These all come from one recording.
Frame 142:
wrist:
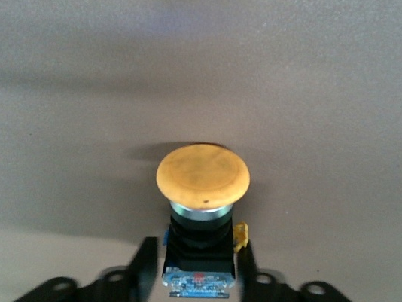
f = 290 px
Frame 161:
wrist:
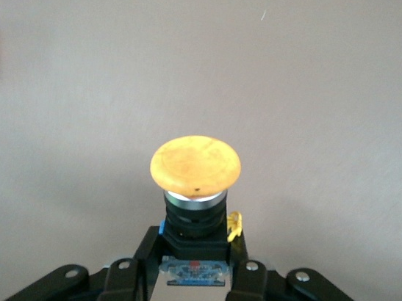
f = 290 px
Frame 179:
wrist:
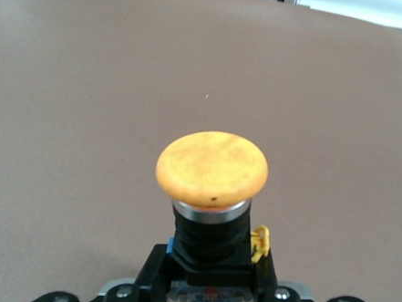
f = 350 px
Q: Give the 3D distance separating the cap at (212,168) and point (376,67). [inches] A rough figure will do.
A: Around 14in.
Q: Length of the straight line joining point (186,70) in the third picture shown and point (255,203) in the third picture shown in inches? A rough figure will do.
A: Close to 7in.
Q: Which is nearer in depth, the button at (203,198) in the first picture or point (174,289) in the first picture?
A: The button at (203,198) in the first picture, it seems.
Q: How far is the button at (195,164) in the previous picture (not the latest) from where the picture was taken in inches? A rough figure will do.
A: Somewhere near 5in.
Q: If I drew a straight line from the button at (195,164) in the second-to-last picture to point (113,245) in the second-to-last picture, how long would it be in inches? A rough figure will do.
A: Around 7in.
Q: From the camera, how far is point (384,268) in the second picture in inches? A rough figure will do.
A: The camera is 9in from point (384,268) in the second picture.
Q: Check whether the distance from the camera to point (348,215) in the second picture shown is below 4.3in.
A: No
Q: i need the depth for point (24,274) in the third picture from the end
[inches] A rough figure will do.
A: 7in.
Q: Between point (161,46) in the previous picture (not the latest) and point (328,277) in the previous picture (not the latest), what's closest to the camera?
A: Point (328,277) in the previous picture (not the latest).
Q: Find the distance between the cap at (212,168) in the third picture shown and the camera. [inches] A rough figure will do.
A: Around 5in.
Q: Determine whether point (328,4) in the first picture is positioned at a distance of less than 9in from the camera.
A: Yes
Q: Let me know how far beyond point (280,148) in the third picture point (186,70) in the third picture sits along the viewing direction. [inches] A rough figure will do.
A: The gap is 4in.
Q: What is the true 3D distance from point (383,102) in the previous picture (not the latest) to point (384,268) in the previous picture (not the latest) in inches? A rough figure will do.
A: roughly 5in
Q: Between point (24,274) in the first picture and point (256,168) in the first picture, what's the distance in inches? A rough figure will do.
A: Estimated: 6in.
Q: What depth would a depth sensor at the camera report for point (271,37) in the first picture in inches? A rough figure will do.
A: The depth is 4in.
